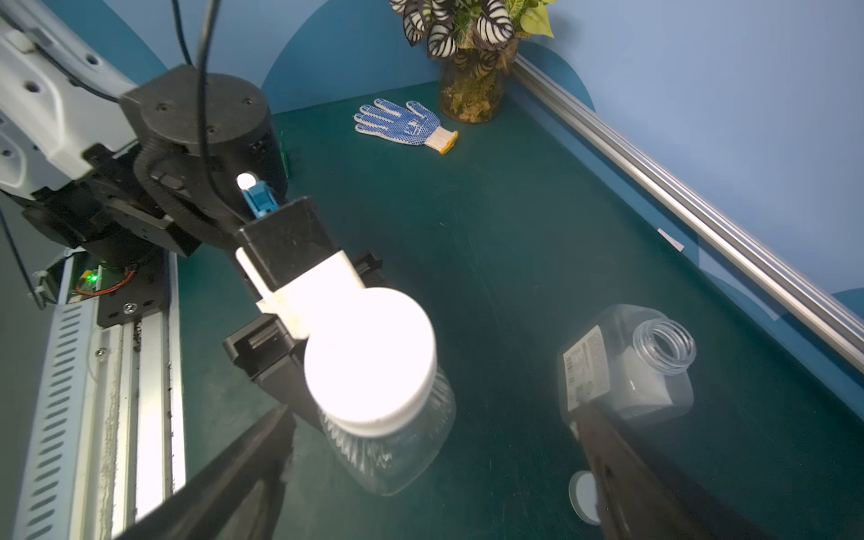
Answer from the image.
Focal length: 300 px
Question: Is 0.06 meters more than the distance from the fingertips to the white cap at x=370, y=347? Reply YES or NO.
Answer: YES

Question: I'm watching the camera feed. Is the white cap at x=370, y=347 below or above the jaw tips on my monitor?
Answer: above

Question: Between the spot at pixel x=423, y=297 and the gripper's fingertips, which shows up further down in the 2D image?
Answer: the gripper's fingertips

